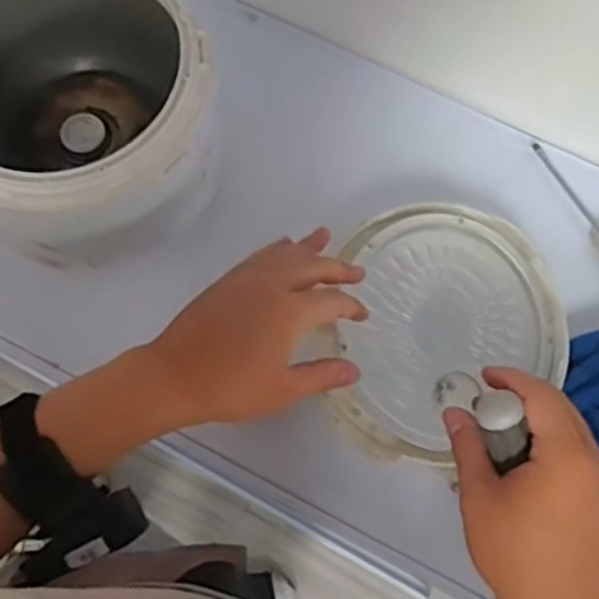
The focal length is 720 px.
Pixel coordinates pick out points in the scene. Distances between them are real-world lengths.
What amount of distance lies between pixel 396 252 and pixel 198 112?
0.673 feet

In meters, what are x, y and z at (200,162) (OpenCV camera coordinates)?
(-0.074, -0.102, 0.532)

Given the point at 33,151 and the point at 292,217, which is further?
the point at 292,217

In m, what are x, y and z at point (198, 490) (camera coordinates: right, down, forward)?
(-0.204, 0.382, 1.466)

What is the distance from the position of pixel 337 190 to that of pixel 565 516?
14.80 inches

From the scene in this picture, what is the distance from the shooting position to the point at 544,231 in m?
0.68

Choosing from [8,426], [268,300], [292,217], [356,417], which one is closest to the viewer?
[8,426]

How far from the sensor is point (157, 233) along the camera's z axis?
55.6cm

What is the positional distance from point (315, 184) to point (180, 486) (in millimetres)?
961

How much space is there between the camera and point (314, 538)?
146.0cm

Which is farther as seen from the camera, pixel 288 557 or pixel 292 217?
pixel 288 557

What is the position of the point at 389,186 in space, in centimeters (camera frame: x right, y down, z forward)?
(8.5, -10.7, 67.7)

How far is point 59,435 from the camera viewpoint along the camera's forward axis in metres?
0.41

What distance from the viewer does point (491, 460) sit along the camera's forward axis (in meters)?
0.42

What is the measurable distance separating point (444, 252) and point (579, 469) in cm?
25.9

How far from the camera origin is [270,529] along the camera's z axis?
1469mm

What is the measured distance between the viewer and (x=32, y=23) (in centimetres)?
55.0

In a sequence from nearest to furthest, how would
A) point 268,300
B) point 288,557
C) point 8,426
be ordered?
point 8,426 → point 268,300 → point 288,557

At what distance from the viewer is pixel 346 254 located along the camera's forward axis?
0.57 meters

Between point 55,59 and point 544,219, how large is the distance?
457mm

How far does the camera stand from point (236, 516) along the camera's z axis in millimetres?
1471

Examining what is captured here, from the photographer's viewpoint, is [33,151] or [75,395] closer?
[75,395]

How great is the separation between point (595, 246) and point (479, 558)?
14.31 inches
